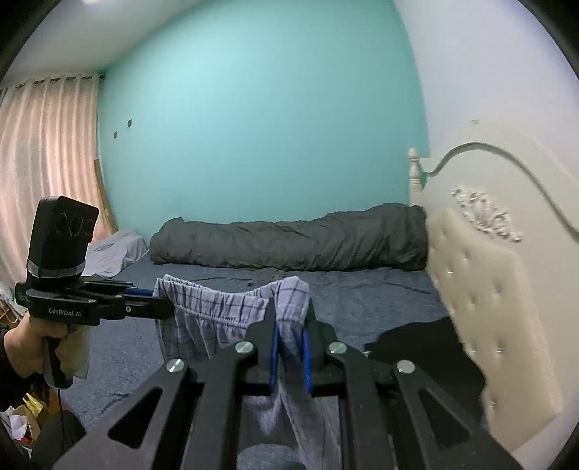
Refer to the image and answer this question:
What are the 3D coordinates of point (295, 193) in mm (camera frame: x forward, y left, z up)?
(1284, -35, 320)

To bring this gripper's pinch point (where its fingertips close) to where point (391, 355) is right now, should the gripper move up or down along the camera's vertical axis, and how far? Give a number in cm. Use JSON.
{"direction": "down", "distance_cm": 14.8}

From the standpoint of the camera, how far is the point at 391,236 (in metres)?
0.91

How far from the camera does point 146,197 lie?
1.56m

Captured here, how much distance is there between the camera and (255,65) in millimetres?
1028

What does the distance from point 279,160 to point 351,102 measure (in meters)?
0.55

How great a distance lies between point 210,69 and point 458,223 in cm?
164.7

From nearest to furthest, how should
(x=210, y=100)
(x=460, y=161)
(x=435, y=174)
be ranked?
(x=460, y=161) → (x=435, y=174) → (x=210, y=100)

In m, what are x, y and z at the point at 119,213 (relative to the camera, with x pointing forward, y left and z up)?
(1.724, 1.678, 0.337)

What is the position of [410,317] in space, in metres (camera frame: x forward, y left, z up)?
(0.667, -0.415, -0.241)

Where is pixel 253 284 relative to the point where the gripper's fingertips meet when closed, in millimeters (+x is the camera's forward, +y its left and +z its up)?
(927, 176, -140)

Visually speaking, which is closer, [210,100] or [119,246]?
[210,100]

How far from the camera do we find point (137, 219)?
5.498 ft

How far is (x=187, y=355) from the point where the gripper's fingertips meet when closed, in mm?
103

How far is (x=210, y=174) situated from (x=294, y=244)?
2.518ft

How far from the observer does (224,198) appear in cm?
140.8

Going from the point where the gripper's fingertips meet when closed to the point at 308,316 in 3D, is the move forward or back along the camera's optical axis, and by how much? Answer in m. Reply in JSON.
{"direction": "back", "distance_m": 0.028}

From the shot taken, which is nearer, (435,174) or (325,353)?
(325,353)

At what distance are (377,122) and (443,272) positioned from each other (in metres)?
0.84

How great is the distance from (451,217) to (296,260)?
0.73 m

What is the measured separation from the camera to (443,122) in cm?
70.9

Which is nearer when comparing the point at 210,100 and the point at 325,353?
the point at 325,353

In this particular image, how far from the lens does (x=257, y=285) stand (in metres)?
1.05

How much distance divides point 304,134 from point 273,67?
499 mm

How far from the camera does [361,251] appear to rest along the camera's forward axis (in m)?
0.99

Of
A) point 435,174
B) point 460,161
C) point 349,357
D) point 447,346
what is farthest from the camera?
point 435,174

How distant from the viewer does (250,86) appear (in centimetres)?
109.0
